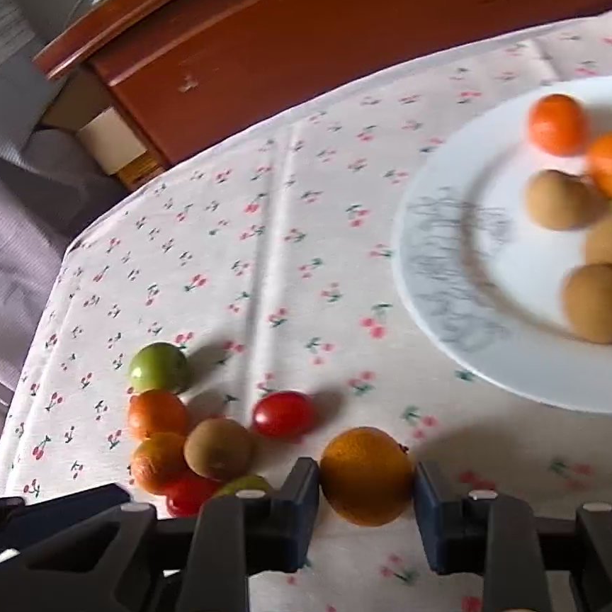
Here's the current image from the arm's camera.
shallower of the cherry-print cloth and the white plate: The white plate
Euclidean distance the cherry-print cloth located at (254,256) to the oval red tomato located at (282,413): 5 inches
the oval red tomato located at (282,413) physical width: 1 inch
